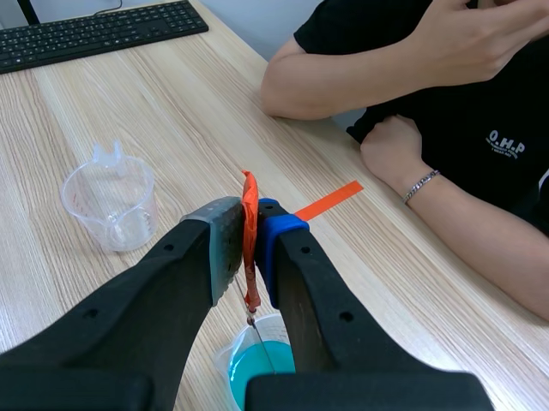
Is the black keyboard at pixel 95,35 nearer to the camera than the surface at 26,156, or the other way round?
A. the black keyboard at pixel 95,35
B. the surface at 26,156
B. the surface at 26,156
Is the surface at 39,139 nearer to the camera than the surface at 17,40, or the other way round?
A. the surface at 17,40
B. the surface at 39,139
B. the surface at 39,139
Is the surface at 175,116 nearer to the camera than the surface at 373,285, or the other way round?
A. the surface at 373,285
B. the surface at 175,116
A. the surface at 373,285
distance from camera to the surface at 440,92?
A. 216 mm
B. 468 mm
B. 468 mm
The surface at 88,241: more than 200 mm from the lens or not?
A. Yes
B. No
A. Yes
